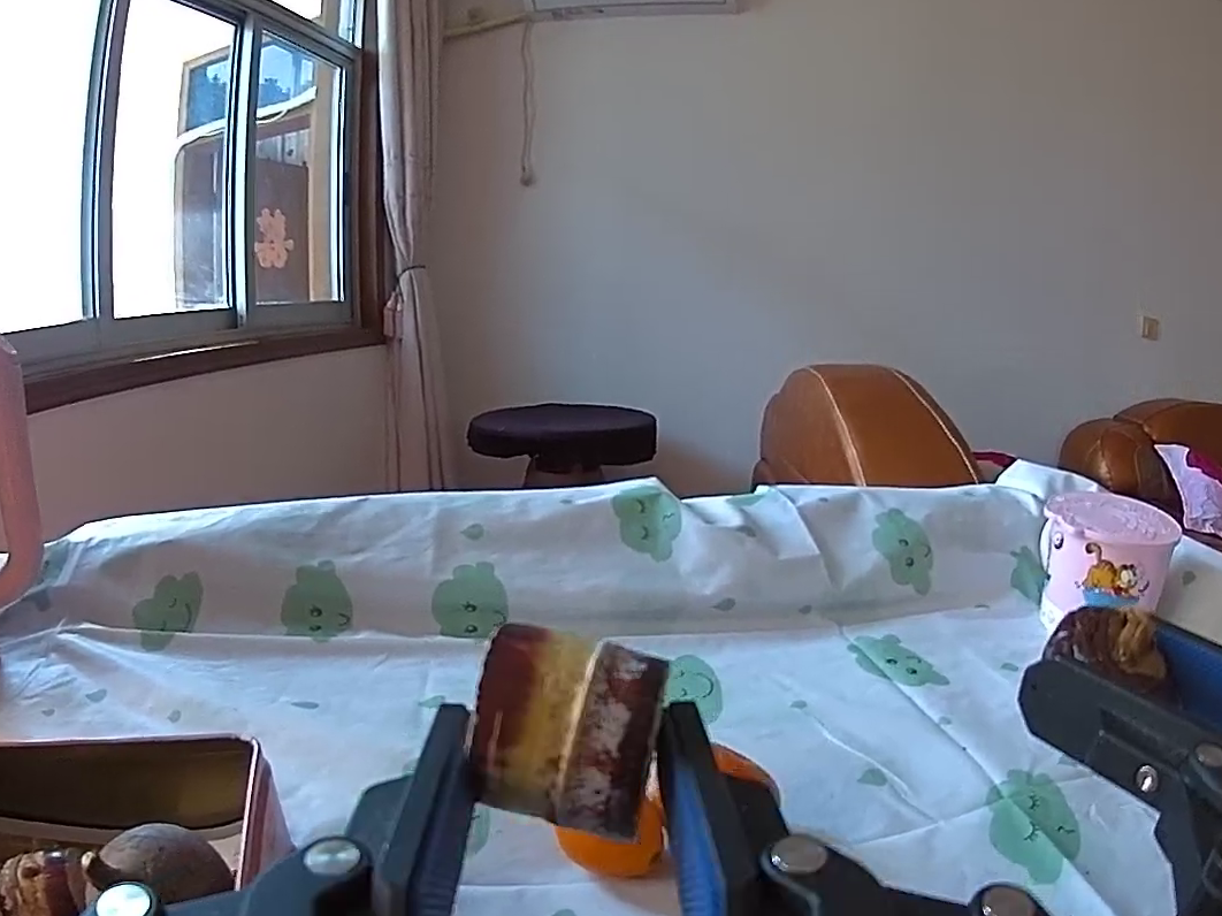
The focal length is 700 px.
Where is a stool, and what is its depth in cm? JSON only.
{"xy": [564, 439], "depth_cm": 204.4}
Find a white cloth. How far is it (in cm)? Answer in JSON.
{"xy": [875, 795], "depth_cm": 25.3}
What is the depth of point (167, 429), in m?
1.360
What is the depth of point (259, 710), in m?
0.303
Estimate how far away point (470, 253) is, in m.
2.456
